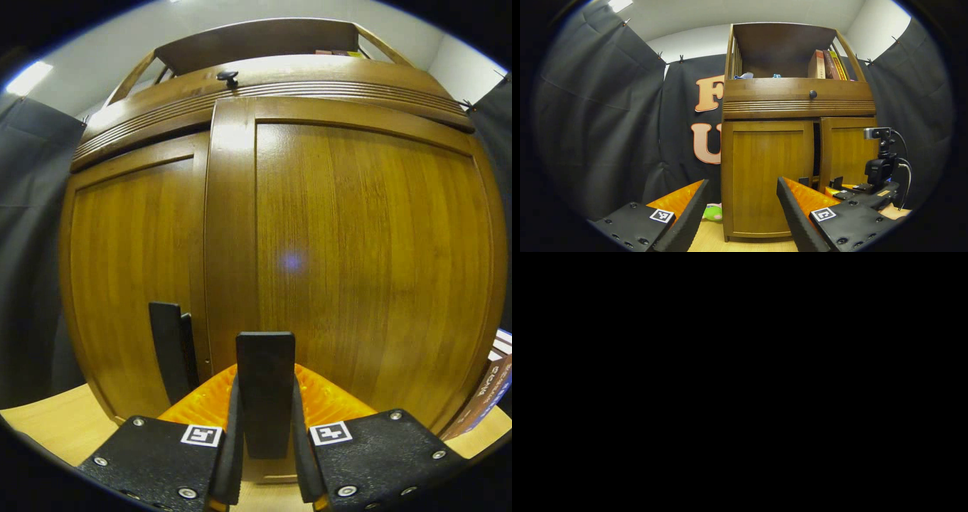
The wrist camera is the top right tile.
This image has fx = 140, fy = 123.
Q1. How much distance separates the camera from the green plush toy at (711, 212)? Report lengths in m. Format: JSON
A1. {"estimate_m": 0.560}

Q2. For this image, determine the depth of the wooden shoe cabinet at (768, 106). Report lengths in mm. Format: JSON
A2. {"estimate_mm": 410}

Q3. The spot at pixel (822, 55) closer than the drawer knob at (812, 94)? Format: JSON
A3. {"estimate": false}

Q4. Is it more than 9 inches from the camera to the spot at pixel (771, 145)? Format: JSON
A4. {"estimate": true}

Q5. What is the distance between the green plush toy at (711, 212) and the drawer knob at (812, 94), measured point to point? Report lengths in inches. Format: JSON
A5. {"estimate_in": 28.6}

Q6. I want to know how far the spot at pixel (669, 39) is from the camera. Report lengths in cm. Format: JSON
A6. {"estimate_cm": 180.1}

